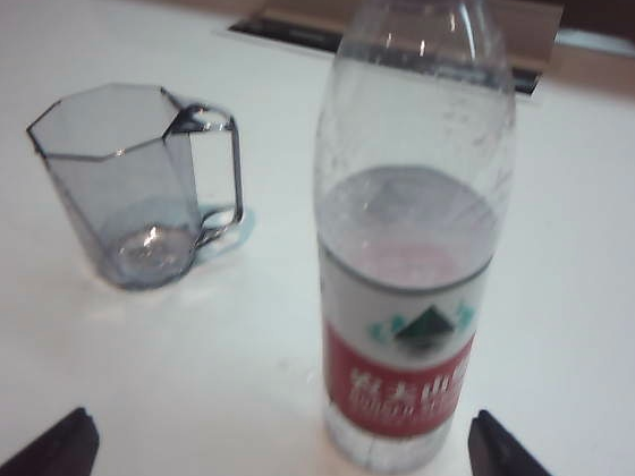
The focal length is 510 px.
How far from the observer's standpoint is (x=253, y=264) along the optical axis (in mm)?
343

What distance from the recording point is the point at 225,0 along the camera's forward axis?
71.9 cm

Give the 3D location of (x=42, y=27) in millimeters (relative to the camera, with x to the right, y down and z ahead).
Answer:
(-348, -267, 661)

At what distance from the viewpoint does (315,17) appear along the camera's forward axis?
66.2cm

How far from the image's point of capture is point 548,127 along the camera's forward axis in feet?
1.498

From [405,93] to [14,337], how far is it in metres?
0.279

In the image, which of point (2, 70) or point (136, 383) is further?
point (2, 70)

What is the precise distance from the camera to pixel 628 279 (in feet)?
1.061

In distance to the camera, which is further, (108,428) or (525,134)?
(525,134)

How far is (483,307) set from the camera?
0.310 m

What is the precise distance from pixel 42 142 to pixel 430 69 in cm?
23.4

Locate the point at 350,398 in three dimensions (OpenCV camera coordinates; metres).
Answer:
(0.013, 0.064, 0.208)

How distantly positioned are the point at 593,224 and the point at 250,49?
419 mm

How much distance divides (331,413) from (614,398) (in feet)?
0.491

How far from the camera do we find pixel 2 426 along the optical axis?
0.869 ft

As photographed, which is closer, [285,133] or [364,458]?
[364,458]

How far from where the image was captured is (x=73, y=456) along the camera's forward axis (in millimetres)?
94
